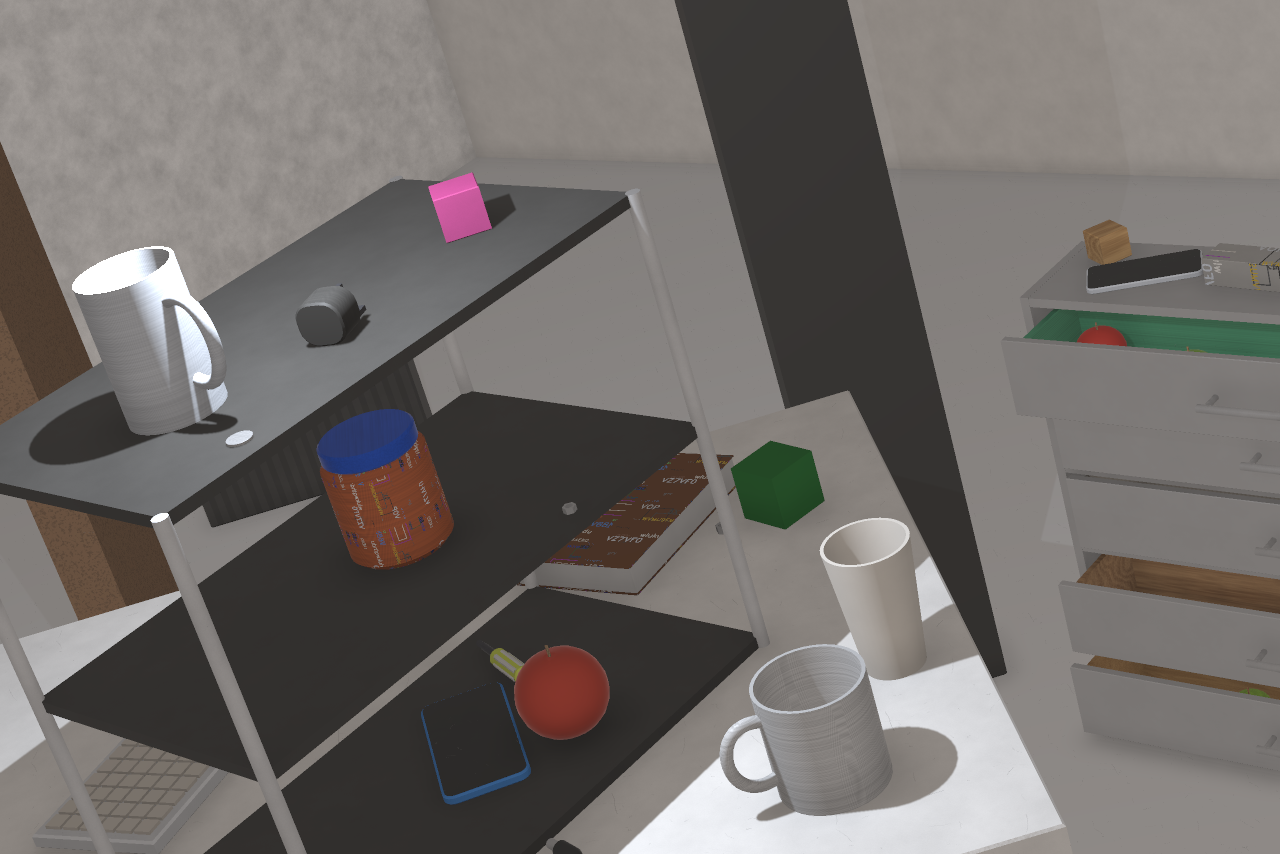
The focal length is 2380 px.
camera-to-plug at (x=562, y=847) distance: 5.8 ft
estimated depth of the point at (x=760, y=13): 10.1 ft
the charger at (x=328, y=315) depth (from camera): 5.5 ft
the point at (x=375, y=181) distance to camera: 19.9 ft
range to the point at (x=834, y=799): 5.7 ft
the phone at (x=474, y=743) depth: 6.3 ft
the jar at (x=384, y=489) z-depth: 5.8 ft
